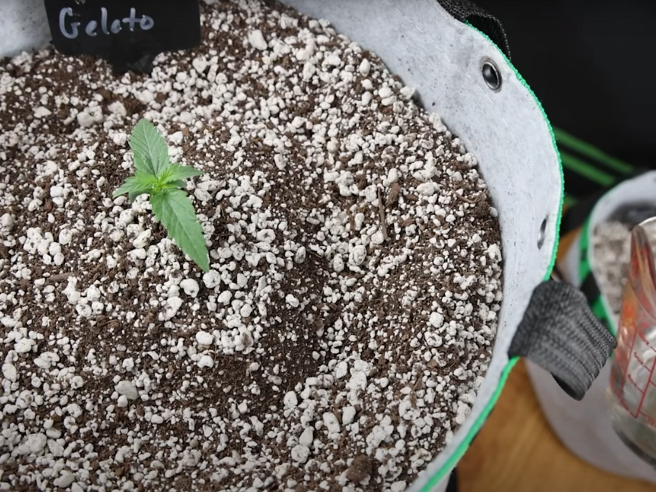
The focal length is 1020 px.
Question: Now find how far the cannabis seedling at pixel (165, 192) is from the black strap loop at pixel (563, 336). [centimeters]
Answer: 19.2 cm

Question: Okay, and how long is the cannabis seedling? [centimeters]
Answer: 7.4 cm

Question: teleop here, will the black strap loop at pixel (563, 336) fit between the pads at 9 cm open? Answer yes or no.
Answer: yes

Question: For my lab report, what is the width of the cannabis seedling? [centimeters]
Answer: 4.2 cm

Question: Ignore everything else; how wide is the serrated green leaf at pixel (181, 224)? [centimeters]
Answer: 1.4 cm

Question: I'd like the distance from the camera to the cannabis seedling. [centimeters]
Answer: 46.7 cm

